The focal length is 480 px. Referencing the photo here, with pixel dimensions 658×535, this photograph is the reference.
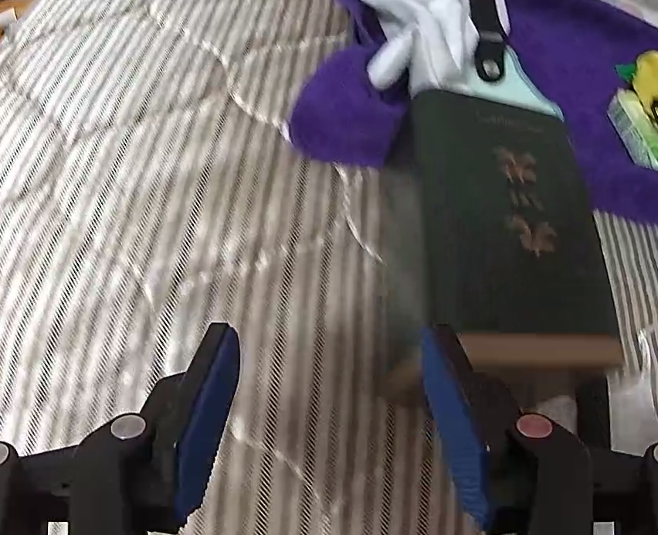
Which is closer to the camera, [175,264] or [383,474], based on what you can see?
[383,474]

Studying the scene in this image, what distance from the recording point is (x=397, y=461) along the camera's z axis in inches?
7.11

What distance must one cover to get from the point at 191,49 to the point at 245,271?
155 millimetres

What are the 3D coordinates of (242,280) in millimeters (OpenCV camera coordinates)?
(-38, 6, 205)

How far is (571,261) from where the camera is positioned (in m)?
0.157

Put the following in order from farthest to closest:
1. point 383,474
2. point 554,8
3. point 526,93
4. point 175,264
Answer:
point 554,8 > point 526,93 > point 175,264 > point 383,474

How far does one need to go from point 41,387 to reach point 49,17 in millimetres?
256

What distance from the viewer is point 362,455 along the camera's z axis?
0.180m

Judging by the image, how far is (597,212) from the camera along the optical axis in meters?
0.256

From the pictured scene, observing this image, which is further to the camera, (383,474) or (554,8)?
(554,8)

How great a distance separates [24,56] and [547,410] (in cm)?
36.9

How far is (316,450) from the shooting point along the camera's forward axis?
178 mm

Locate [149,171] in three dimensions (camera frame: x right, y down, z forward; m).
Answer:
(-0.090, -0.046, 0.221)

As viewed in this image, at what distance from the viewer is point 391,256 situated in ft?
0.666

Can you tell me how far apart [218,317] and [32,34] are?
9.60 inches

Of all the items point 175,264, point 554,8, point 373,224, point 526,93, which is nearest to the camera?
point 175,264

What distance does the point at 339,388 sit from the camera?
19.0cm

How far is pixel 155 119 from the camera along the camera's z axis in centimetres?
23.7

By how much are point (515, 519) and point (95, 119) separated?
0.848 feet

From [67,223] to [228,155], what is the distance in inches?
3.48

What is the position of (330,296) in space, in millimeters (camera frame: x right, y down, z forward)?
(1, 13, 209)

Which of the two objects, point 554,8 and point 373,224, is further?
point 554,8

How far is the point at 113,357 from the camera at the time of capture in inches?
7.09
